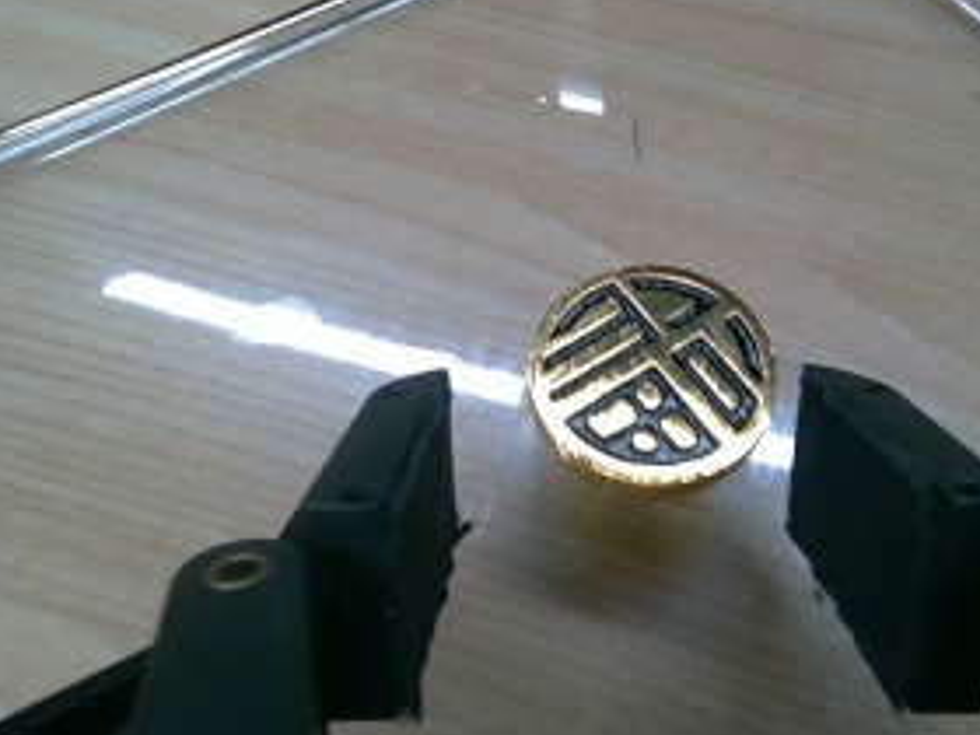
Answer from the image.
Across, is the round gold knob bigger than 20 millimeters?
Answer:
Yes.
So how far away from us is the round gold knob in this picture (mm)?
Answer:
101 millimeters.
